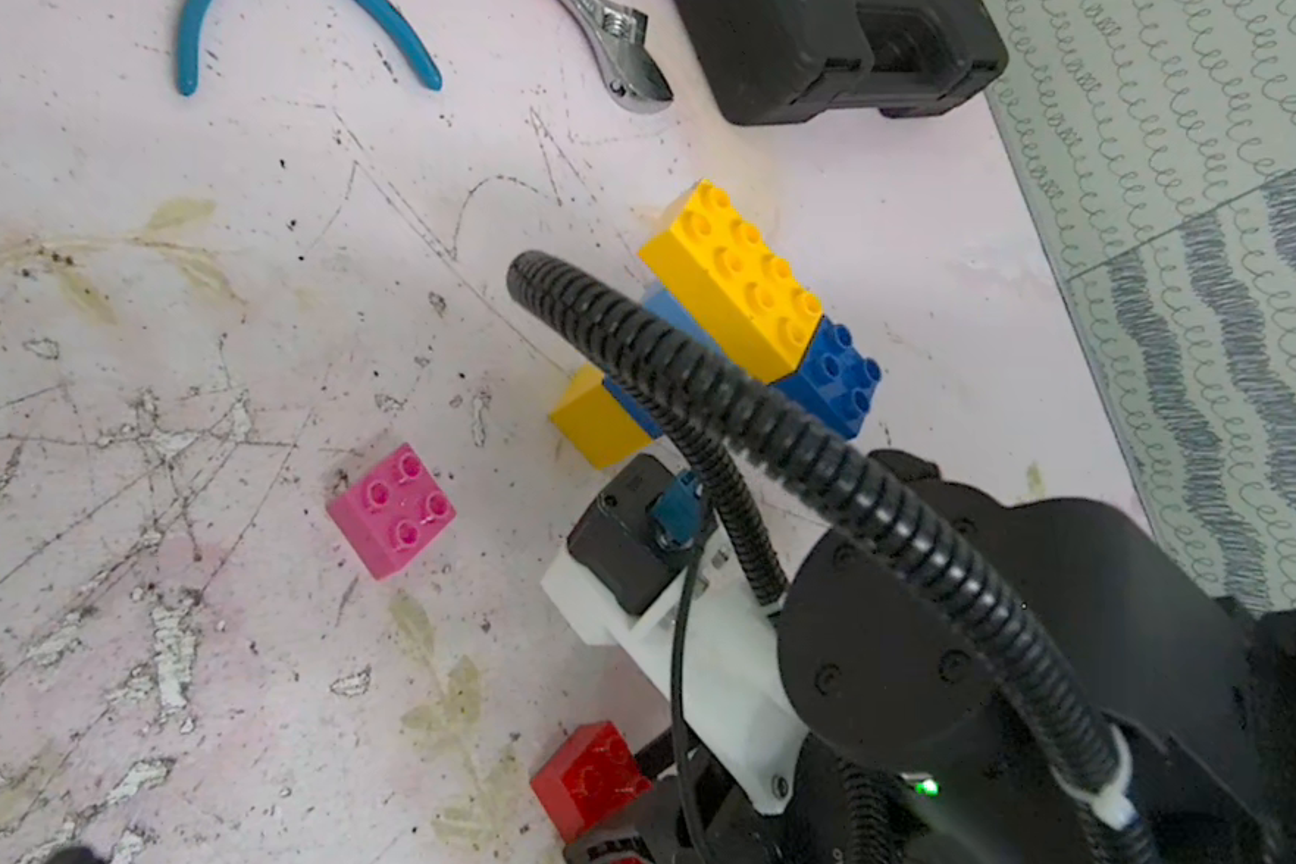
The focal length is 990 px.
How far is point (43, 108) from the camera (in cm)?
35.0
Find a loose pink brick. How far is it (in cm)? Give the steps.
Position in the image: (393, 509)
Edges: (351, 545), (436, 482)
Apparent span = √((436 − 351)² + (545 − 482)²) = 106 px
Physical span ≈ 3.6 cm
Depth = focal length × physical span / apparent span = 990 × 3.6 / 106 = 33.6 cm
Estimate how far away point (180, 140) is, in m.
0.375
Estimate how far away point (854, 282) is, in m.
0.577
